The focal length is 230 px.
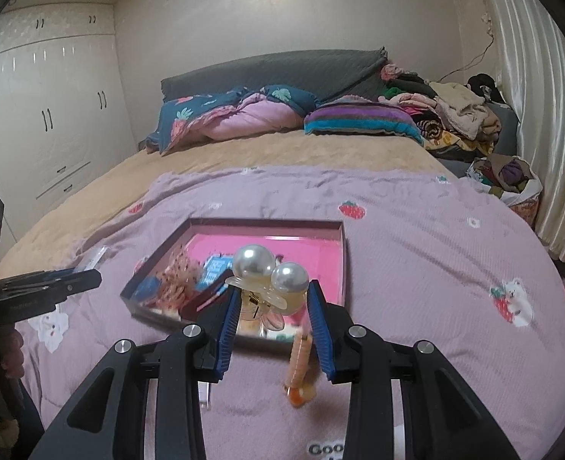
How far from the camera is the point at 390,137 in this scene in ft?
3.306

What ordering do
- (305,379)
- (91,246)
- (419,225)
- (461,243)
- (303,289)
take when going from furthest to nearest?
(91,246) > (419,225) > (461,243) > (305,379) > (303,289)

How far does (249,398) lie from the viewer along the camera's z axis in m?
0.193

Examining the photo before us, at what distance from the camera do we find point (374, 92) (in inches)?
63.97

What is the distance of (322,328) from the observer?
8.7 centimetres

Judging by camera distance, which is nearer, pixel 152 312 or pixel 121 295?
pixel 152 312

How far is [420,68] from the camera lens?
1453 mm

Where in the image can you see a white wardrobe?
[40, 130]

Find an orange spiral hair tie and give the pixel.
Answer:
[299,363]

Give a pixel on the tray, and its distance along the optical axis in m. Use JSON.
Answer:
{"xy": [265, 221], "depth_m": 0.419}

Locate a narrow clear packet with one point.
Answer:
[204, 391]

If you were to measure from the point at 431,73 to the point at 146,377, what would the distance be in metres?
2.461

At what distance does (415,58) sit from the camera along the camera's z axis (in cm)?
142.1

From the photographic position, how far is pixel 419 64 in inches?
56.65

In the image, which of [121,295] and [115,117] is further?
[115,117]

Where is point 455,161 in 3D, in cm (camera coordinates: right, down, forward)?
(121.9, -47.6, 124.9)

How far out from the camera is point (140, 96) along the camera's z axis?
2.050 meters

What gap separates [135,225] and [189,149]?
938mm

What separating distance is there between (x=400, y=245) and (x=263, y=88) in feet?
4.359

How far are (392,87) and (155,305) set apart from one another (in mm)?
1953

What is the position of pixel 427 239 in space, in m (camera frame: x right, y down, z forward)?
(0.256, 0.016, 0.355)
